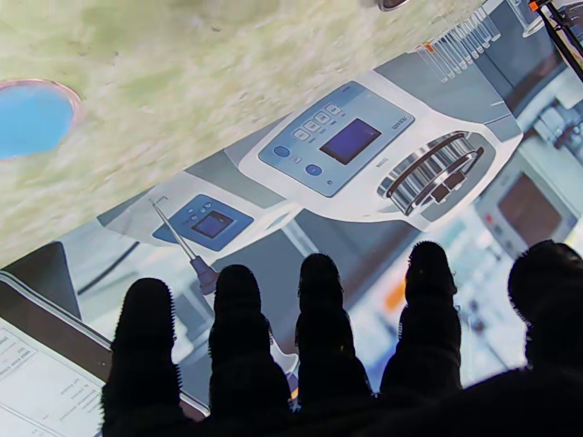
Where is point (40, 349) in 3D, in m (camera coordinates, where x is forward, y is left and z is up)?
(0.503, 0.351, -0.186)

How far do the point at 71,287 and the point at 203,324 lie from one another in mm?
199

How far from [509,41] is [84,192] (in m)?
1.198

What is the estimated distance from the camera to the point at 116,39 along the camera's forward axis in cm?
24.1

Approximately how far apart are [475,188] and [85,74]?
2.519ft

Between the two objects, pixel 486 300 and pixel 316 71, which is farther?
pixel 486 300

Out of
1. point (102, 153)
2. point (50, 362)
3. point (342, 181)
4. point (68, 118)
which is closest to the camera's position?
point (68, 118)

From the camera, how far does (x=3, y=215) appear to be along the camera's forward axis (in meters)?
0.348

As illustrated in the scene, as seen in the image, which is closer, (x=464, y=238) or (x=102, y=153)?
(x=102, y=153)

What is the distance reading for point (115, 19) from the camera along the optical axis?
227 mm

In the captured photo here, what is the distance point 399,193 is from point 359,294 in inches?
9.20

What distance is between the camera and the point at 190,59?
310 millimetres

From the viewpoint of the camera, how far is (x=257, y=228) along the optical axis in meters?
0.597

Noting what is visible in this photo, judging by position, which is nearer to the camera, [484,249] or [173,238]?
[173,238]

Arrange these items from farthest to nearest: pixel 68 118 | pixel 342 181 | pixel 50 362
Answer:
pixel 342 181
pixel 50 362
pixel 68 118

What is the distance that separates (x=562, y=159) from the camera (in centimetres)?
88.3

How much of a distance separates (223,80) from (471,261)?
60.8 centimetres

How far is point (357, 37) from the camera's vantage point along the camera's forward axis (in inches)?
19.89

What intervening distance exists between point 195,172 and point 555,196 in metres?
0.911

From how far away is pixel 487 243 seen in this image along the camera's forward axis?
2.334 feet

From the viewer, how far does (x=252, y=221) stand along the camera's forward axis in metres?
0.599

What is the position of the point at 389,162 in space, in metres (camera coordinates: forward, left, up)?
(0.698, -0.213, 0.120)

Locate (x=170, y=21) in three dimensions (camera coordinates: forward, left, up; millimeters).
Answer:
(255, 88, 146)
